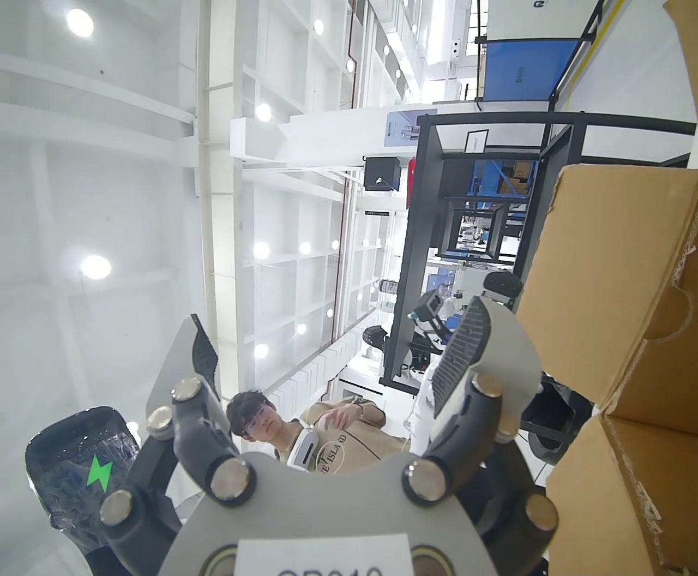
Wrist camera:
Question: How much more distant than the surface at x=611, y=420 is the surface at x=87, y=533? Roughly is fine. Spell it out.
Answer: nine centimetres

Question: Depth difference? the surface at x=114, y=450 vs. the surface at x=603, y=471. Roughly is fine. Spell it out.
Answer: twenty centimetres

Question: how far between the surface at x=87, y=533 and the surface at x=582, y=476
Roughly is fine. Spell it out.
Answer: sixty-three centimetres

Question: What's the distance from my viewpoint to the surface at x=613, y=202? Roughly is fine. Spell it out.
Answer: twenty-three centimetres

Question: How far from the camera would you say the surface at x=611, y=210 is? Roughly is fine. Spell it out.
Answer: twenty-three centimetres

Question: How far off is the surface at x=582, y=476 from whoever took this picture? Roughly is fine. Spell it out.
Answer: twenty-four centimetres

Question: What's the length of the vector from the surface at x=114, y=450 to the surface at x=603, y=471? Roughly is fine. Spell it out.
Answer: sixty-five centimetres

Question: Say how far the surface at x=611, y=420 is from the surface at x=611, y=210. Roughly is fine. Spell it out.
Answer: twenty centimetres

